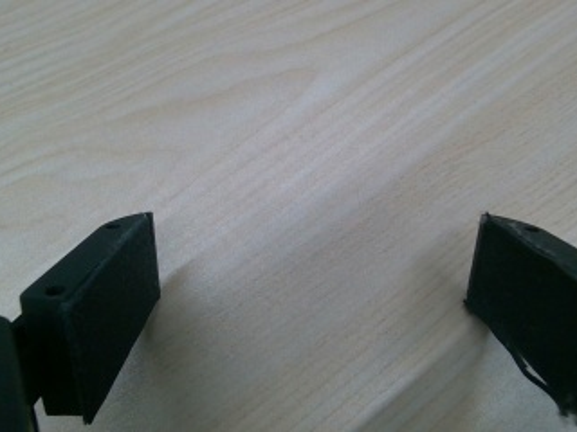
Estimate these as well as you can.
Input: Which has the lower depth value, pixel (312, 308) or pixel (161, 119)?
Output: Pixel (312, 308) is closer to the camera.
Input: Under 0.35 m from the camera, pixel (565, 44)?
Output: yep
Input: Estimate the real-world distance between pixel (161, 119) and pixel (565, 44).
Output: 0.153 m
Input: Need depth of pixel (375, 206) from the camera.
Output: Pixel (375, 206) sits about 0.118 m away.
Input: Quick one: depth of pixel (419, 108)?
Output: The depth is 0.135 m.
